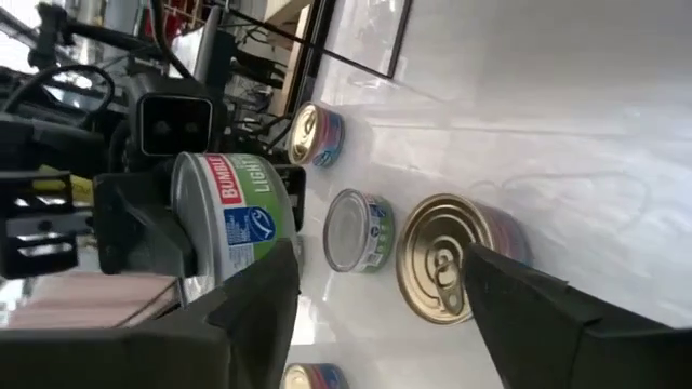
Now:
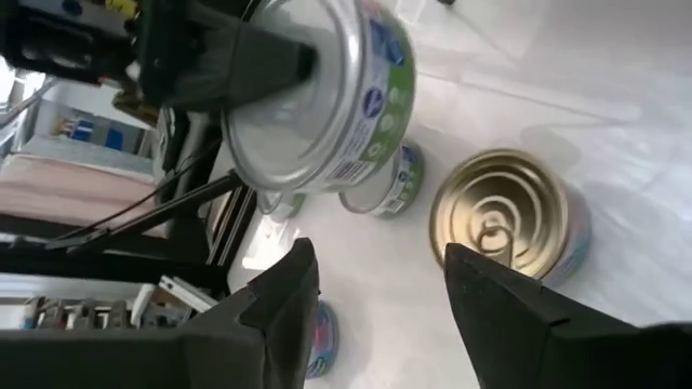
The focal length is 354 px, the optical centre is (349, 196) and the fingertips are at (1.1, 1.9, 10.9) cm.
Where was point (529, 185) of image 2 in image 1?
[463, 221]
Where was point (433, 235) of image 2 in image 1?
[400, 279]
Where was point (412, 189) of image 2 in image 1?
[387, 241]
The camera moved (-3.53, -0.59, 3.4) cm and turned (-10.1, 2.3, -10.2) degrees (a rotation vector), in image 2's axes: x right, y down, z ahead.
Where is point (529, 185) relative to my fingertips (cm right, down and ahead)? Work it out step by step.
In image 1: (463, 221)
Lens distortion: small
With the camera's turn undone = (463, 221) rotated by (10.1, -2.3, 10.2) degrees = (447, 177)
Shift in x = 447 − 529 = -82 px
Pixels from centre = 447 − 349 = 98 px
Depth = (focal length × move right − pixels from centre × move ahead) ÷ shift = (354 × (-3.53) − 98 × 3.4) ÷ (-82) = (-1249.62 − 333.2) ÷ (-82) = -1582.82 ÷ (-82) = 19.3 cm
Right of the camera = (x − centre x) × depth ÷ focal length = (529 − 349) × 19.3 ÷ 354 = 9.8 cm
Down from the camera = (y − centre y) × depth ÷ focal length = (185 − 196) × 19.3 ÷ 354 = -0.6 cm
From the fingertips = (right, down, depth) − fingertips = (9.8, -0.6, 19.3) − (1.1, 1.9, 10.9) = (8.7, -2.5, 8.4) cm
Would closing now pinch that exact spot? no
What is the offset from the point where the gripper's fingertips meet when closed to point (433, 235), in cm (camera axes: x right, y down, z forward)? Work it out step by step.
In image 1: (400, 279)
Lens distortion: small
With the camera's turn undone = (400, 279) rotated by (10.1, -2.3, 10.2) degrees = (375, 221)
Shift in x = 375 − 433 = -58 px
Pixels from centre = 375 − 349 = 26 px
Depth = (focal length × move right − pixels from centre × move ahead) ÷ shift = (354 × (-3.53) − 26 × 3.4) ÷ (-58) = (-1249.62 − 88.4) ÷ (-58) = -1338.02 ÷ (-58) = 23.1 cm
Right of the camera = (x − centre x) × depth ÷ focal length = (433 − 349) × 23.1 ÷ 354 = 5.5 cm
Down from the camera = (y − centre y) × depth ÷ focal length = (235 − 196) × 23.1 ÷ 354 = 2.5 cm
From the fingertips = (right, down, depth) − fingertips = (5.5, 2.5, 23.1) − (1.1, 1.9, 10.9) = (4.4, 0.6, 12.2) cm
Would closing now pinch that exact spot? no
